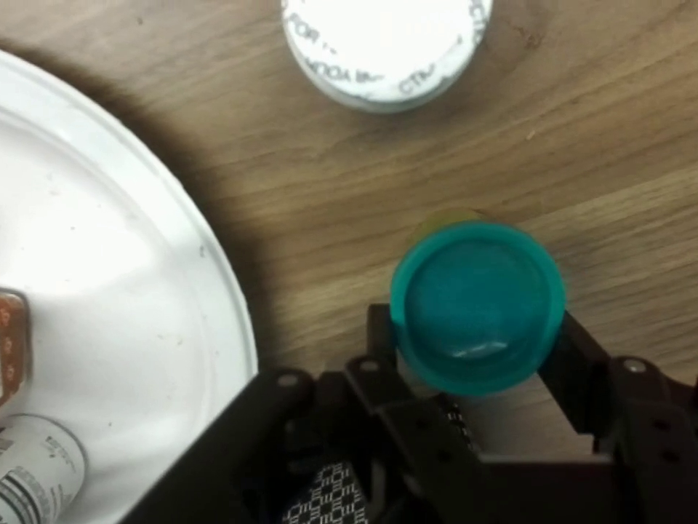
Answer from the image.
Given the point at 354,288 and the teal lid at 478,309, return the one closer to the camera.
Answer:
the teal lid at 478,309
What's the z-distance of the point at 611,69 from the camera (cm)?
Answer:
17.8 cm
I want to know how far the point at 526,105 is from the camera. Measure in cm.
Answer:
18.3 cm
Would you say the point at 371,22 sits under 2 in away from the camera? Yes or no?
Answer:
no
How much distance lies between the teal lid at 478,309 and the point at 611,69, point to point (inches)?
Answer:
3.8 in
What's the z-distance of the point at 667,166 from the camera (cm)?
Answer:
18.7 cm
